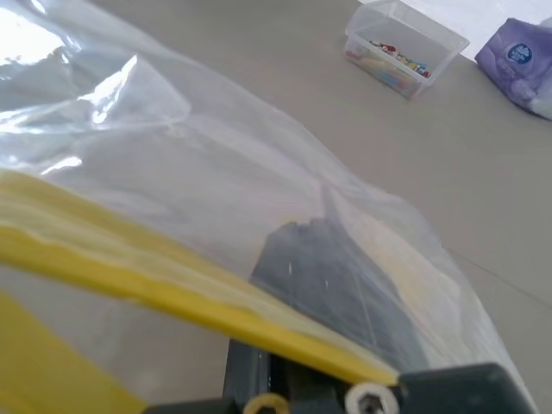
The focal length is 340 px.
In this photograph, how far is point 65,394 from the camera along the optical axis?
11.9 centimetres

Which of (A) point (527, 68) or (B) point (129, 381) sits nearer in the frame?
(B) point (129, 381)

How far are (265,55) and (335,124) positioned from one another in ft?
0.32

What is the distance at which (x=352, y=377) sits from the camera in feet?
0.25

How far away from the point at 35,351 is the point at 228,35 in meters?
0.28

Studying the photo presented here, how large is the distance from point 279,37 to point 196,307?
31.6 cm

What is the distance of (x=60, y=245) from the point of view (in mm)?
102

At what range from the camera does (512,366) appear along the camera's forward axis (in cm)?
16.6

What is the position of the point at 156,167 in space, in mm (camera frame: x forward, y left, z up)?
(212, 73, 24)

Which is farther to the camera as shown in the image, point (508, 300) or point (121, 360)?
point (508, 300)

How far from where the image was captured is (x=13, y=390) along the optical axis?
111 millimetres

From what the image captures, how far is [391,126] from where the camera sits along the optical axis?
0.935 ft

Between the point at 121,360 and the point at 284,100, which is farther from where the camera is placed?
the point at 284,100

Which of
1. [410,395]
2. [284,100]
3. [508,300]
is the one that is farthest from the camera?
[284,100]

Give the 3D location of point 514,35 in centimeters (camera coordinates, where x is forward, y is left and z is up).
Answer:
(42.1, -30.3, 21.4)

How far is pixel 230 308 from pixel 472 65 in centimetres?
52.4

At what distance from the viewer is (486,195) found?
0.26 metres

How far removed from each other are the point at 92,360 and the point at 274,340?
0.10 metres

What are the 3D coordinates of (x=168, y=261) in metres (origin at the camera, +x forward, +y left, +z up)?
(0.111, 0.034, -0.018)

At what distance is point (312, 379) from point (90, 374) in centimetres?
10.0

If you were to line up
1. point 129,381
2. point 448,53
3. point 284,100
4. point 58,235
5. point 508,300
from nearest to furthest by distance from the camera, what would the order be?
point 58,235 < point 129,381 < point 508,300 < point 284,100 < point 448,53

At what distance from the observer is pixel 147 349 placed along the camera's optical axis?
144mm

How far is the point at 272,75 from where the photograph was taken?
27.8cm
